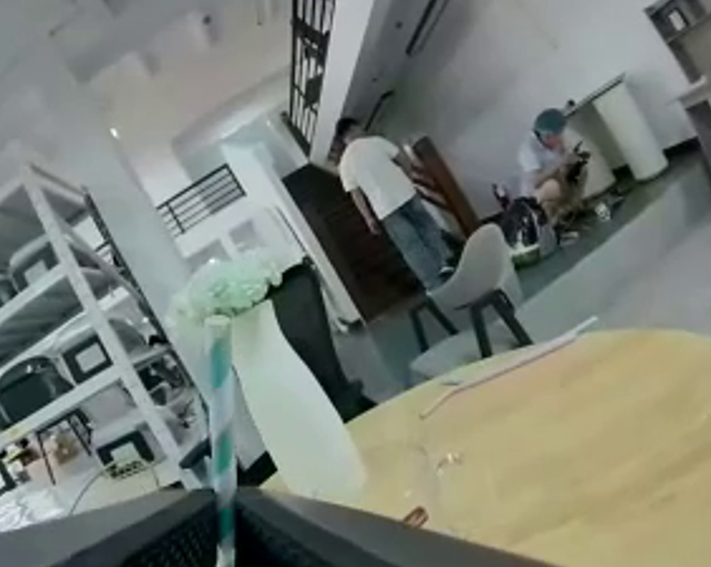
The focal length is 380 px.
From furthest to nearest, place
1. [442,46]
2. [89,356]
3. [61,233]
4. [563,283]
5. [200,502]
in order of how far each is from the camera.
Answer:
[442,46] → [563,283] → [89,356] → [61,233] → [200,502]

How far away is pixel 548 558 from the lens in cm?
22.6

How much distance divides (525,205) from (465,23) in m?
2.458

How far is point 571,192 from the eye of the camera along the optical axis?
9.226 feet

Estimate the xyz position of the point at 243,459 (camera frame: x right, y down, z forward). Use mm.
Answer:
(-427, 731, 1429)

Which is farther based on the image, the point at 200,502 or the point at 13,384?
the point at 13,384

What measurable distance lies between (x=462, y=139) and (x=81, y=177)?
14.977 ft

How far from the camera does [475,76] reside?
415.9 centimetres

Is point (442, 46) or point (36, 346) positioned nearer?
point (36, 346)

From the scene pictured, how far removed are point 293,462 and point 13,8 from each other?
242.4 cm

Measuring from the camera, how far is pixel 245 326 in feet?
1.277

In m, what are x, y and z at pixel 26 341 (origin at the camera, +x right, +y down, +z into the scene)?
(-1.764, 0.313, 1.551)

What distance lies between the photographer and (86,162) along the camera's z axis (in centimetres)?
156.4

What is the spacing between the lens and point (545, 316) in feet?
6.733

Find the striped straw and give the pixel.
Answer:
[225,419]

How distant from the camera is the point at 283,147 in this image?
7.257 m

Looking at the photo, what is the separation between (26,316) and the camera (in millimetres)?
1184

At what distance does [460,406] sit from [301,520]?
1.505ft
